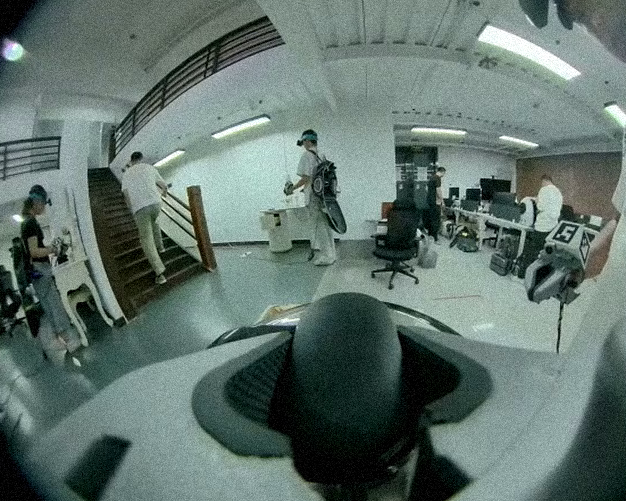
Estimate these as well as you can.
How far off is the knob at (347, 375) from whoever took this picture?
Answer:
7 centimeters.
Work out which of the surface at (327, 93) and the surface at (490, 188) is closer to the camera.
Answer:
The surface at (327, 93).
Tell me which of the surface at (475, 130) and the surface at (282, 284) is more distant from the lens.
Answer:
The surface at (475, 130).
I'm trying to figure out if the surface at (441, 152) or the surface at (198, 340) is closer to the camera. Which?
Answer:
The surface at (198, 340).
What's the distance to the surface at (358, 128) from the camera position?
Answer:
251 centimeters.
